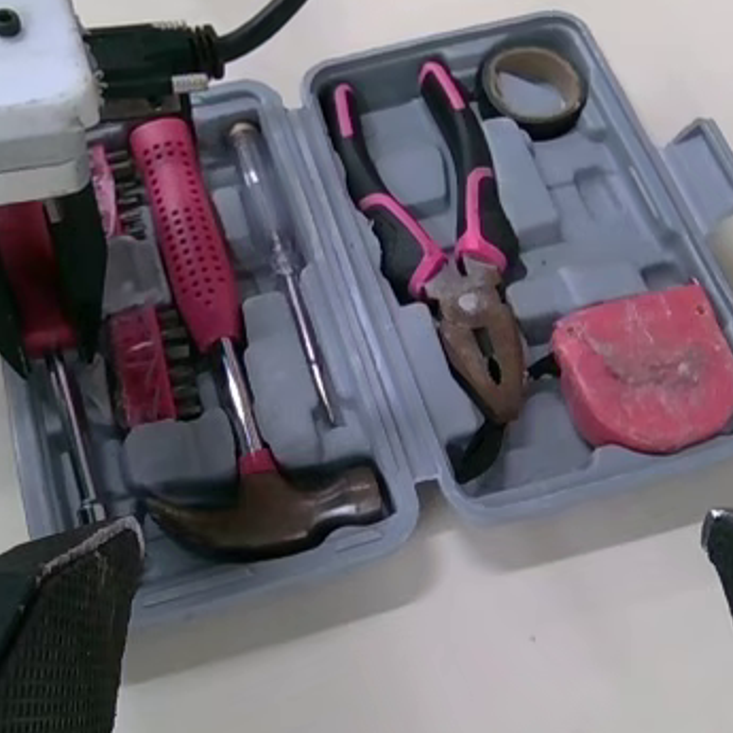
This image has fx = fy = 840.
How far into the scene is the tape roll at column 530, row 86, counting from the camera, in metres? 0.335 metres.
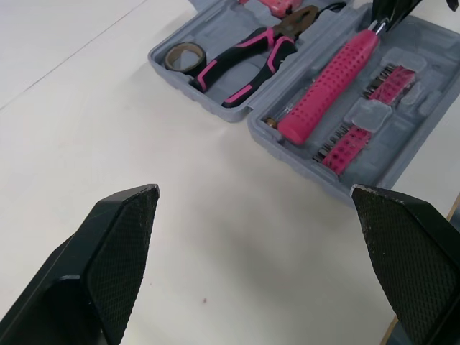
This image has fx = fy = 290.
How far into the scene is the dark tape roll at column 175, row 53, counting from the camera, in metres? 0.287 metres.
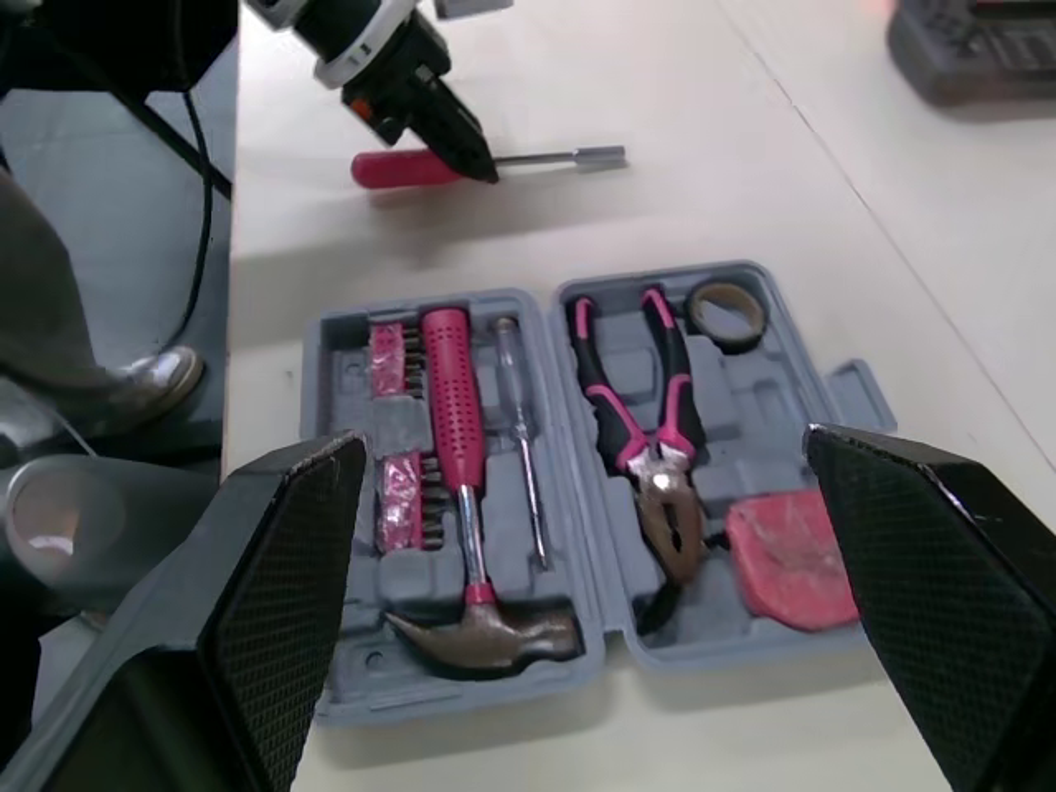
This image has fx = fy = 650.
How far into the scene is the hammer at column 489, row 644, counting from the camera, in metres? 0.251 metres.
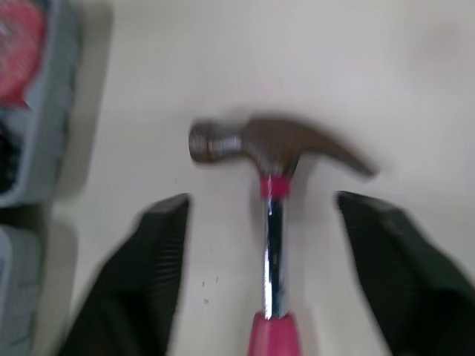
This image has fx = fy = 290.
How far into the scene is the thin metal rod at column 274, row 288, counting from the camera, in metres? 0.109 metres.
